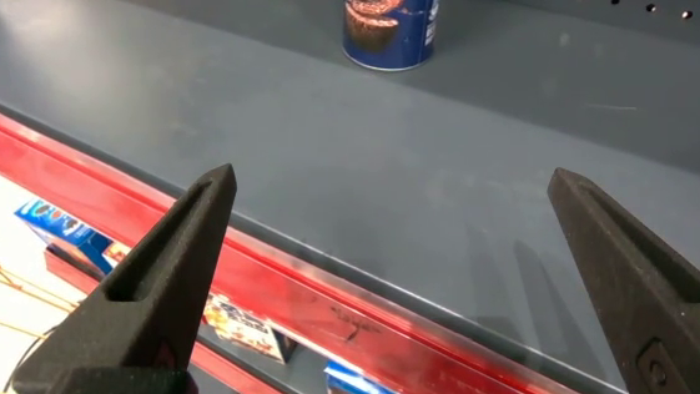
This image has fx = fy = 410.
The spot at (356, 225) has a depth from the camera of 0.198 metres.
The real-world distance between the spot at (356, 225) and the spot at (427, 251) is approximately 0.036 metres.
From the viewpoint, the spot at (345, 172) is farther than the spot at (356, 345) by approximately 0.039 metres.
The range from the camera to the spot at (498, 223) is 0.198 metres.
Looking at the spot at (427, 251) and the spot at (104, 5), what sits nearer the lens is the spot at (427, 251).
